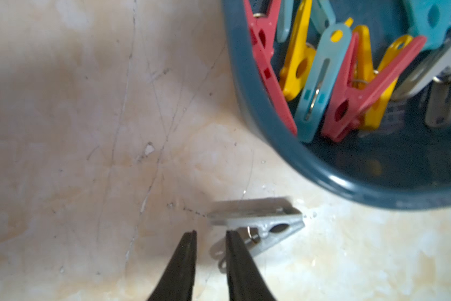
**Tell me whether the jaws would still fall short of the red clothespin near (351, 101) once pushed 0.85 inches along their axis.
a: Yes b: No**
a: Yes

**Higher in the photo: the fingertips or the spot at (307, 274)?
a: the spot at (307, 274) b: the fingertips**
b: the fingertips

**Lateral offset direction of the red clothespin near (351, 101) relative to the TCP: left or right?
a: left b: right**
b: right

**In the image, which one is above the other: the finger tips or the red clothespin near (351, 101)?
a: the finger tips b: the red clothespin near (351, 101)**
b: the red clothespin near (351, 101)

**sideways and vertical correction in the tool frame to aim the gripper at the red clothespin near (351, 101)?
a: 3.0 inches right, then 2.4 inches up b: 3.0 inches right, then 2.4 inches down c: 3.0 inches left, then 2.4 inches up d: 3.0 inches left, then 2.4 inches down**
a: 3.0 inches right, then 2.4 inches up

